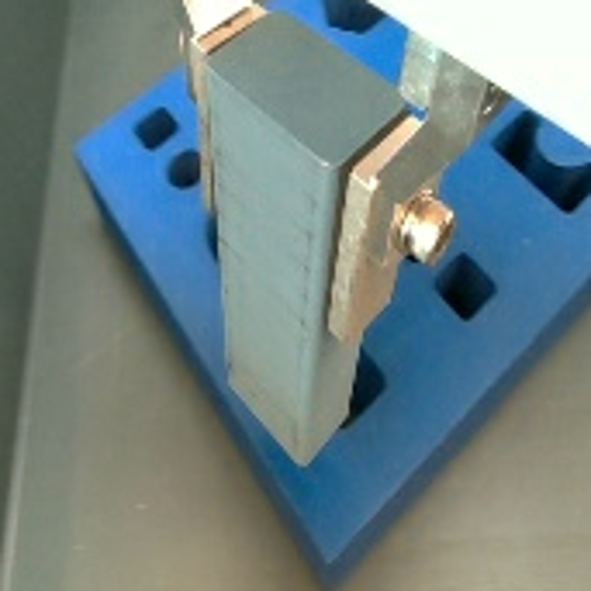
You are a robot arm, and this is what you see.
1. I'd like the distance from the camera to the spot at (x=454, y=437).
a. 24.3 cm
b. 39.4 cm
a
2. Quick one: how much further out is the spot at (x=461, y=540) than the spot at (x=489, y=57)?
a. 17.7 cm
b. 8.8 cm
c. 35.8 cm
a
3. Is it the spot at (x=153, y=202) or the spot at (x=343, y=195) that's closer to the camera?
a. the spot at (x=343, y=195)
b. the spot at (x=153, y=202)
a
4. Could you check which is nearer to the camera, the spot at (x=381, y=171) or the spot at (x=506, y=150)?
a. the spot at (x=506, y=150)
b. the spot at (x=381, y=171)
b
